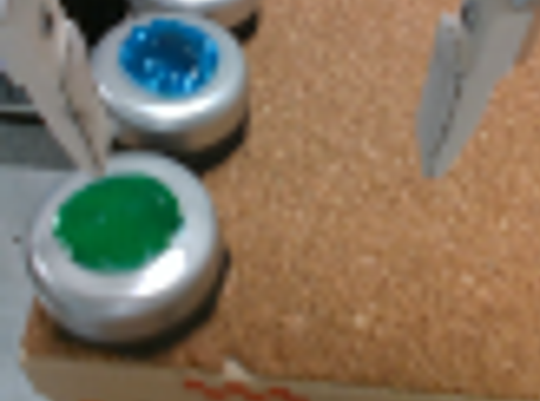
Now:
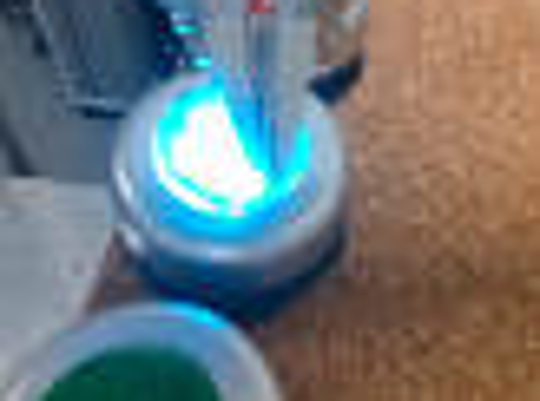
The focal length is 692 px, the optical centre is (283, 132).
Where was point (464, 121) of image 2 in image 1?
[328, 58]
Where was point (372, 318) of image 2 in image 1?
[267, 175]
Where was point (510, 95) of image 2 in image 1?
[359, 41]
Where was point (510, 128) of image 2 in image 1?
[358, 61]
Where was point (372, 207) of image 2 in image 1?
[266, 111]
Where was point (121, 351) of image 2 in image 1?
[113, 176]
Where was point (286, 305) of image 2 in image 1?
[211, 170]
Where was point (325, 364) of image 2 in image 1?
[238, 201]
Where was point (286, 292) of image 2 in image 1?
[211, 160]
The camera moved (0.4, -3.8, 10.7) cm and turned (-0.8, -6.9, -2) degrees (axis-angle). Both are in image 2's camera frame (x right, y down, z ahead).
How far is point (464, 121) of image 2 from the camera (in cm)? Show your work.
Match in image 1: (328, 58)
Lens distortion: small
With the camera's turn undone = (328, 58) rotated by (0.8, 6.9, 2) degrees = (416, 50)
Disparity in y = 50 - 121 = -71 px
Pixels from centre = 50 - 132 = -82 px
Depth = (focal length * move down - pixels from centre * move ahead) / disparity = (692 * (-3.8) - (-82) * 10.7) / (-71) = (-2629.6 - (-877.4)) / (-71) = -1752.2 / (-71) = 24.7 cm
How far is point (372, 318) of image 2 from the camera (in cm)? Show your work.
Match in image 1: (267, 175)
Lens distortion: small
With the camera's turn undone = (267, 175) rotated by (0.8, 6.9, 2) degrees = (349, 166)
Disparity in y = 166 - 318 = -152 px
Pixels from centre = 166 - 132 = 34 px
Depth = (focal length * move down - pixels from centre * move ahead) / disparity = (692 * (-3.8) - 34 * 10.7) / (-152) = (-2629.6 - 363.8) / (-152) = -2993.4 / (-152) = 19.7 cm
